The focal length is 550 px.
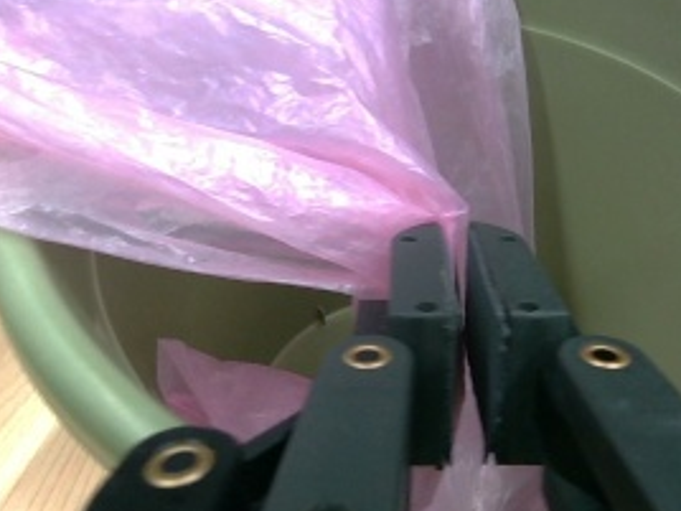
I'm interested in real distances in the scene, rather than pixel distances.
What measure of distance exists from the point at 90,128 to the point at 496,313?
8.6cm

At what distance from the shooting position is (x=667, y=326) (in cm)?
19.5

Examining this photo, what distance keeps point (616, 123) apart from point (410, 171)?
0.410 feet

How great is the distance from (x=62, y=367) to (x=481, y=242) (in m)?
0.071

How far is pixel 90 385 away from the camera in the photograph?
0.085 meters

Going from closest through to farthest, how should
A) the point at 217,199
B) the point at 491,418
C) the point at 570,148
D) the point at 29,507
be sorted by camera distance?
the point at 491,418
the point at 217,199
the point at 570,148
the point at 29,507

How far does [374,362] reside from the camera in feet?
0.245

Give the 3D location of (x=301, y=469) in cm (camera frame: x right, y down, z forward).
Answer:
(-0.4, 2.2, 5.7)

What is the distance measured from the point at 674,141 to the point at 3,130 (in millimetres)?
198

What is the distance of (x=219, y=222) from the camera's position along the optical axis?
0.371 ft

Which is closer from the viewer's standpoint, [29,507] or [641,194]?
[641,194]

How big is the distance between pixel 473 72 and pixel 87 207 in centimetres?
11.9

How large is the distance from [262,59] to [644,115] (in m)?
0.141

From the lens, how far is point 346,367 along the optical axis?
0.072 metres

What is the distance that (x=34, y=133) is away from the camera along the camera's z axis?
0.365 feet

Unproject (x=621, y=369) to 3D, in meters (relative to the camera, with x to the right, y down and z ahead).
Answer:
(0.036, 0.015, 0.066)

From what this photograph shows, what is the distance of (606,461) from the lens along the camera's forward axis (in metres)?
0.057

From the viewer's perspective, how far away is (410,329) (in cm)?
7.8

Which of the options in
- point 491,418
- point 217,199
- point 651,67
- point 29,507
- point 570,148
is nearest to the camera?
point 491,418

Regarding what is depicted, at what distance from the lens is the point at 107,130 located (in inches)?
4.51

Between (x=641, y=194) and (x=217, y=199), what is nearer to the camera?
(x=217, y=199)

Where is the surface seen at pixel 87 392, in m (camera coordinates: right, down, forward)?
(-0.036, 0.020, 0.085)

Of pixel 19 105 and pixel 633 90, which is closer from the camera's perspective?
pixel 19 105
